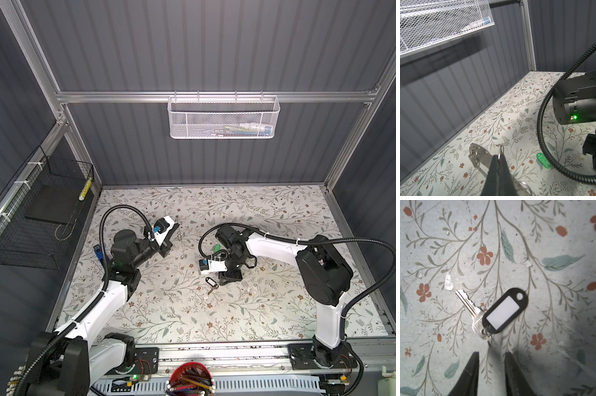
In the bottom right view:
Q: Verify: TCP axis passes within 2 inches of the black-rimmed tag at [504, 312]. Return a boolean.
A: True
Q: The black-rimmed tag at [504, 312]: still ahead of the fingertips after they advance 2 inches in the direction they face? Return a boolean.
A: False
